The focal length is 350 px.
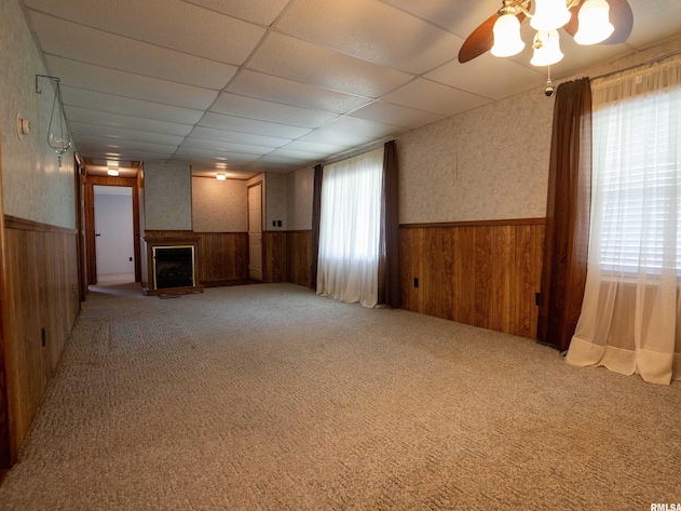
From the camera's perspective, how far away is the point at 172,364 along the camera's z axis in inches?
109

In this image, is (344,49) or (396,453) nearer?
(396,453)

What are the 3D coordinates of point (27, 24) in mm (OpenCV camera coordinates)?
(-1986, -1466, 2197)

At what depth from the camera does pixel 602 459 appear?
1.57 metres

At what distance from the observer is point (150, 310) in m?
4.87

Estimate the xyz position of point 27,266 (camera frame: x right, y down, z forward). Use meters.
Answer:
(-1.79, 0.06, 1.98)

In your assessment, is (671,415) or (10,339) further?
(671,415)

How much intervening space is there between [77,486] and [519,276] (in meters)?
3.60

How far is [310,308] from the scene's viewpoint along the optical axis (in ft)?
16.2

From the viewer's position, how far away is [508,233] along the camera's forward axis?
354 cm

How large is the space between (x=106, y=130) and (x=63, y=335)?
2674 mm

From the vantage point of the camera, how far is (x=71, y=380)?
2.46 meters

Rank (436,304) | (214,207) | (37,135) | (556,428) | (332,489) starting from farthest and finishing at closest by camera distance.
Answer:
(214,207)
(436,304)
(37,135)
(556,428)
(332,489)

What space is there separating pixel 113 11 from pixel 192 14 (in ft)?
1.51

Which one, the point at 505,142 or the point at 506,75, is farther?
the point at 505,142

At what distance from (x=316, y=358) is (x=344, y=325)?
1.10 metres

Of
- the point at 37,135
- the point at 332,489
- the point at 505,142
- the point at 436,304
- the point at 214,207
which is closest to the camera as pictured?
the point at 332,489

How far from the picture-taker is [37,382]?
6.84 feet

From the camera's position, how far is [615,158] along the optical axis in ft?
8.91

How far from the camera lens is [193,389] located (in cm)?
233

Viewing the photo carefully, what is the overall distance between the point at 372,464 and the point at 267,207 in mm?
6631

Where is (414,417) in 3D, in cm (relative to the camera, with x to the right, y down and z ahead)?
(42, 91, 195)

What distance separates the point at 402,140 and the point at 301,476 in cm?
424
